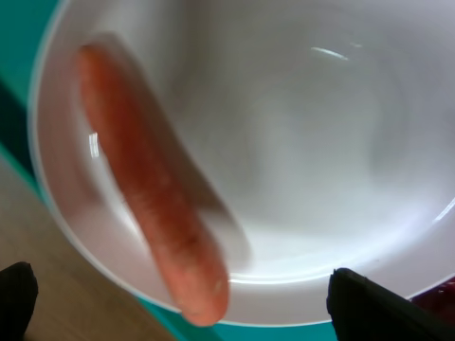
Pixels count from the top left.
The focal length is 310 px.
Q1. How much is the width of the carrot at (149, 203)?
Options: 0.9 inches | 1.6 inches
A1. 0.9 inches

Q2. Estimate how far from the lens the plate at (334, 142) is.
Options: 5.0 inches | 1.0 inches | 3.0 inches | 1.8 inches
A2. 5.0 inches

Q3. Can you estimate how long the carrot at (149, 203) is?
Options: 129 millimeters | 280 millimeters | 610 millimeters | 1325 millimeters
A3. 129 millimeters

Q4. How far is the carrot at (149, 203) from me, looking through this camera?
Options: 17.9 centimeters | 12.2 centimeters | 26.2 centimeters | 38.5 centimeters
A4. 12.2 centimeters

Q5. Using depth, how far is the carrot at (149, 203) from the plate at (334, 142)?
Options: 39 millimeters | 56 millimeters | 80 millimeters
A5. 80 millimeters

